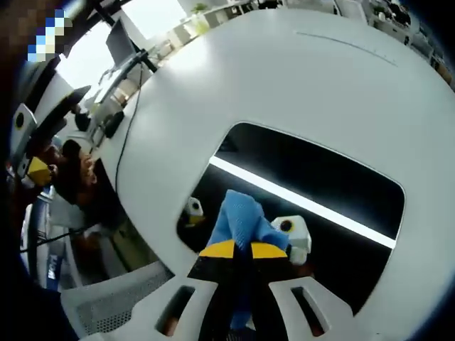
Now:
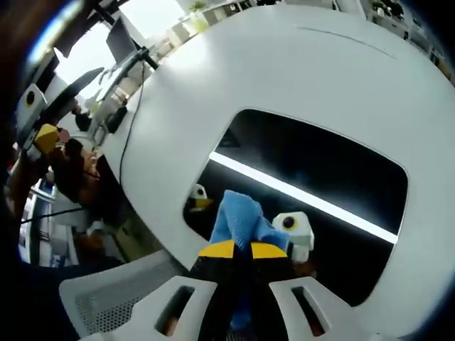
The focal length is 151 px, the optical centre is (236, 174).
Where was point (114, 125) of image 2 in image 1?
[111, 129]
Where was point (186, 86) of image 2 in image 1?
[184, 91]
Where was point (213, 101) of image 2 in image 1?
[211, 107]
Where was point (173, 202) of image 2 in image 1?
[169, 213]
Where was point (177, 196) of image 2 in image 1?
[173, 206]
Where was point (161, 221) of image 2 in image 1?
[156, 231]
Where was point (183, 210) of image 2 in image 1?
[177, 223]
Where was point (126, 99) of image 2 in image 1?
[126, 100]
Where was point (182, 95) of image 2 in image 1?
[179, 100]
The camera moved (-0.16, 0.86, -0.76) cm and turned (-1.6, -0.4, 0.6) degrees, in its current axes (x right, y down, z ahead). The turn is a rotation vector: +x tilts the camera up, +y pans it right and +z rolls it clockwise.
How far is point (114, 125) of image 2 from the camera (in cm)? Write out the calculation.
Match in image 1: (111, 129)
Lens distortion: too large to triangulate
Depth ≈ 34.6 cm
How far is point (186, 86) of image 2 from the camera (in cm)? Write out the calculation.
Match in image 1: (184, 91)
Lens distortion: too large to triangulate
Depth ≈ 26.2 cm
